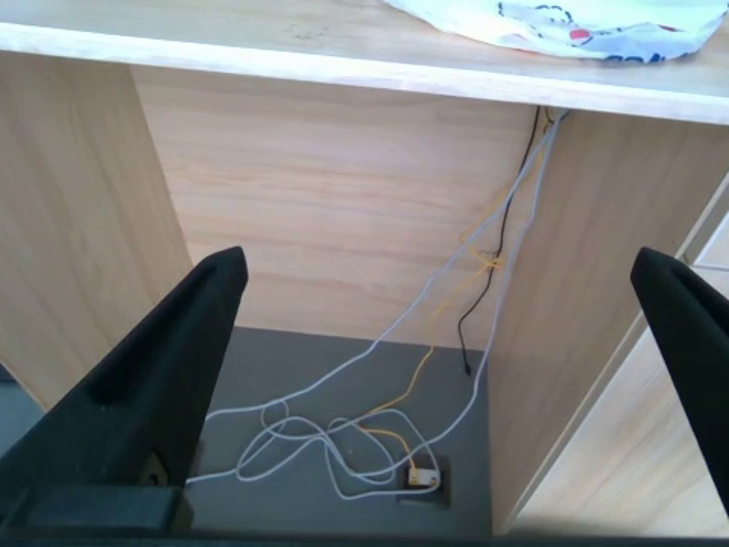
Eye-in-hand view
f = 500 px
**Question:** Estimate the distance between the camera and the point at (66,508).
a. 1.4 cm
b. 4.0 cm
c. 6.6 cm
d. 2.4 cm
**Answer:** c

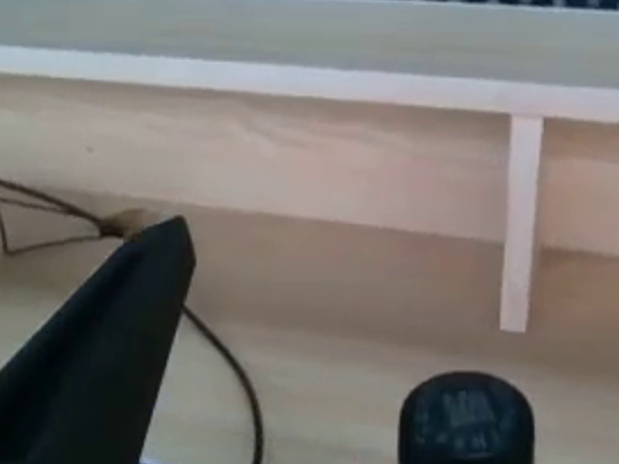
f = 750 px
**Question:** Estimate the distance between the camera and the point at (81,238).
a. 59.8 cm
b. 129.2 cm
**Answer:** a

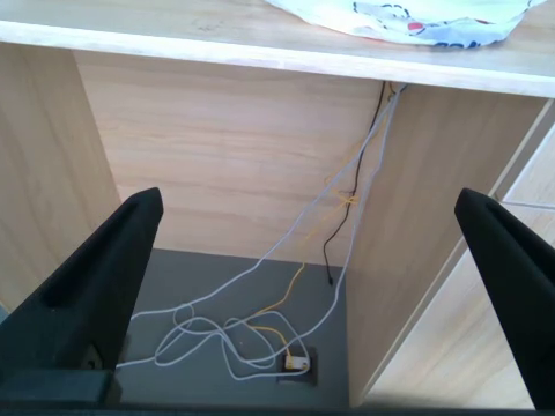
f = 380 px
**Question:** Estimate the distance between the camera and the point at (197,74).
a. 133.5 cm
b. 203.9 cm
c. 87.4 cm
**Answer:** c

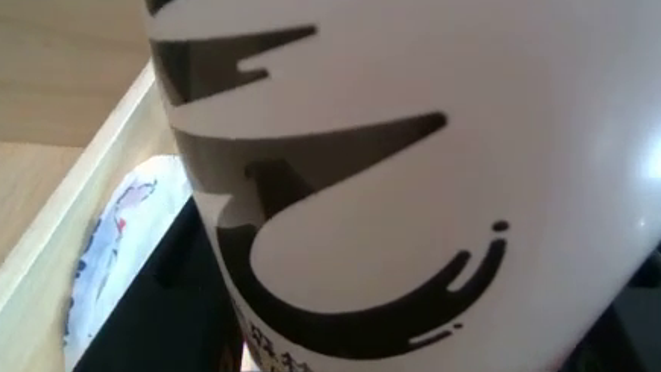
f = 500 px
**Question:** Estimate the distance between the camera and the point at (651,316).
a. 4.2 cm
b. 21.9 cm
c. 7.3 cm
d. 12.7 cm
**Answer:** c

